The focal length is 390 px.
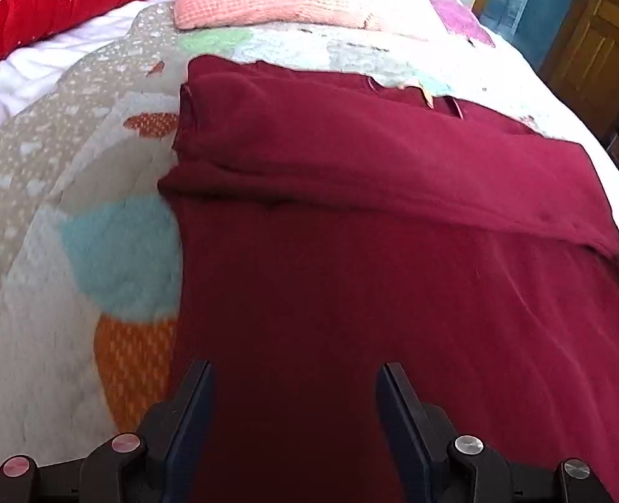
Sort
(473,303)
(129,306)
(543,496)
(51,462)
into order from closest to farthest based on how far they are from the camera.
(543,496)
(51,462)
(129,306)
(473,303)

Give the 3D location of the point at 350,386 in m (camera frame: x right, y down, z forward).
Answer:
(0.017, 0.054, 0.147)

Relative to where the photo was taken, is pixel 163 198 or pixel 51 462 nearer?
pixel 51 462

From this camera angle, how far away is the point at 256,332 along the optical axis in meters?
0.156

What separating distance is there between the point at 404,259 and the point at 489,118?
26.0cm

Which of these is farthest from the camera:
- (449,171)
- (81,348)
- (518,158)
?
(518,158)

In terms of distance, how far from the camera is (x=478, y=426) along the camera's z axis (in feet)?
0.469

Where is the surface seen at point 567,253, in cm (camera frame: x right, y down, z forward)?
(19.6, -0.3, 24.5)

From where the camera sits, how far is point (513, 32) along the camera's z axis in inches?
97.54

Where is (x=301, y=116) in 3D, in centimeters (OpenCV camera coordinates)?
(-0.4, -8.6, 23.4)

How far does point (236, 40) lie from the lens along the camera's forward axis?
0.385 metres

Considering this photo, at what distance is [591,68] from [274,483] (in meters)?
3.109

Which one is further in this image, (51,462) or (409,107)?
(409,107)

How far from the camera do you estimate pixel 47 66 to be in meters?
0.310

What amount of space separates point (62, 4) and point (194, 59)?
271 millimetres

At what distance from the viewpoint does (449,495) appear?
64 millimetres

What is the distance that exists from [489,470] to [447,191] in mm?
193

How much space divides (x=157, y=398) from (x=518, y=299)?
194 millimetres

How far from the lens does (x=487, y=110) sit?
373 mm

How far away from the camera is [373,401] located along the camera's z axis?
0.476 feet

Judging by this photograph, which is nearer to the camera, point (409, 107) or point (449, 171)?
point (449, 171)

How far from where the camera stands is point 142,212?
0.204m
